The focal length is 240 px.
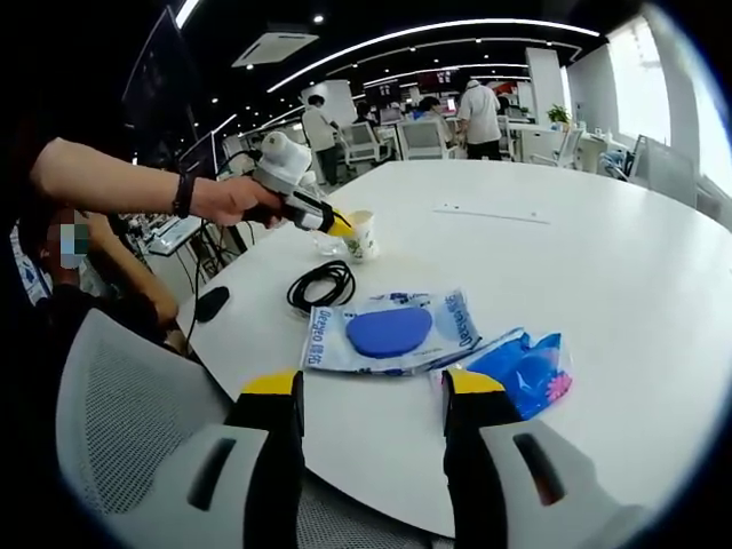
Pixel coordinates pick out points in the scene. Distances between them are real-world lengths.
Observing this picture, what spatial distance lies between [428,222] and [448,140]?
2.199 meters

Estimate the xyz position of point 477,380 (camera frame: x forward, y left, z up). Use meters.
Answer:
(0.090, -0.047, -0.048)

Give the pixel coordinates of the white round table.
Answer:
[595,252]

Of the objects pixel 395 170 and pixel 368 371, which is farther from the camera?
pixel 395 170

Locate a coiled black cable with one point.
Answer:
(320, 283)

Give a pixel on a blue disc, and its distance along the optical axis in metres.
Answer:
(390, 333), 0.287 metres

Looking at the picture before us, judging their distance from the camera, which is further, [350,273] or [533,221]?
[533,221]

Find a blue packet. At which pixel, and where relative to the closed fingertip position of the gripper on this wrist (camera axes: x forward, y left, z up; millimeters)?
(523, 372), offset (60, -139, -44)

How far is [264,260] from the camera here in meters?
0.558

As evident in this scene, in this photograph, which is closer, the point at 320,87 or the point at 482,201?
the point at 482,201

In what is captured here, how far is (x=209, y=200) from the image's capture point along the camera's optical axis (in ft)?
0.832

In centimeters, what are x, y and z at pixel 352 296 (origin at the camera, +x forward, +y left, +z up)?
(37.5, 2.6, -4.1)

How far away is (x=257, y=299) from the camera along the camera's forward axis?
42.8 cm

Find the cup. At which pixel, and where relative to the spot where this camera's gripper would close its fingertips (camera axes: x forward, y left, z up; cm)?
(361, 235), offset (28.9, 2.4, 11.7)

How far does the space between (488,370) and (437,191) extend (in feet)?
1.895

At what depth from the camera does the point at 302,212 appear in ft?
1.055

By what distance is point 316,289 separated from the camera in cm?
40.8

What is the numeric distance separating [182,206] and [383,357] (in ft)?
1.024

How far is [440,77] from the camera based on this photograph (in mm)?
2228

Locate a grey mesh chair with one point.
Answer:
(126, 423)

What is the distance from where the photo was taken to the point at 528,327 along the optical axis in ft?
0.805

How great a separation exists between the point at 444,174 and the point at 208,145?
81.8cm

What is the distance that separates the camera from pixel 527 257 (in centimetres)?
34.7
